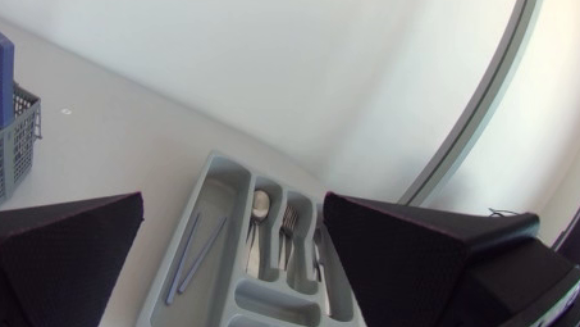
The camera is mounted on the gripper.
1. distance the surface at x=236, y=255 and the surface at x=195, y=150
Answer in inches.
12
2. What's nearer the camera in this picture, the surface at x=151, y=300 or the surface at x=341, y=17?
surface at x=151, y=300
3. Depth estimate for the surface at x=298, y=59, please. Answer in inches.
28
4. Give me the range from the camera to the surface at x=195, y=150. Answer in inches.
23
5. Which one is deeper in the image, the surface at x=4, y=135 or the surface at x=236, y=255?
surface at x=236, y=255
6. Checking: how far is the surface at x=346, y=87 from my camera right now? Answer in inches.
30
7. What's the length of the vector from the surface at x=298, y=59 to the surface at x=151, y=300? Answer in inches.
25
